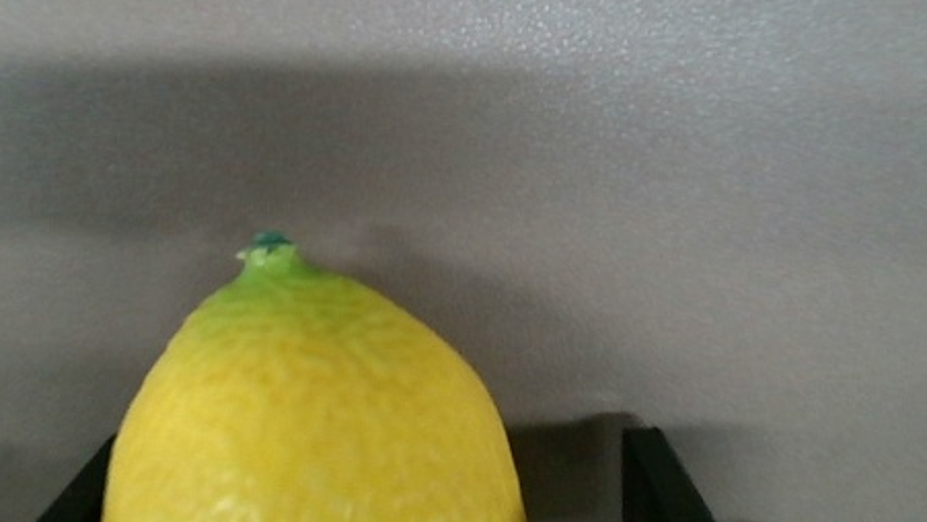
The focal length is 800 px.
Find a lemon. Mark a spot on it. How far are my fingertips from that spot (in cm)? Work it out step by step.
Where the fingertips would meet: pixel (390, 442), depth: about 16.4 cm
Lemon: pixel (311, 488), depth: about 9.6 cm
Ahead = object depth - fingertip depth = 9.6 - 16.4 = -6.8 cm
Right of the fingertips: about -0.5 cm
Down from the fingertips: about -1.9 cm
Distance = sqrt(ahead^2 + right^2 + down^2) = sqrt((-6.8)^2 + (-0.5)^2 + (-1.9)^2) = 7.1 cm
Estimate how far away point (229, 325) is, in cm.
11.4
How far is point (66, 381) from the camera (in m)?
0.146
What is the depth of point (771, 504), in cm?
15.0
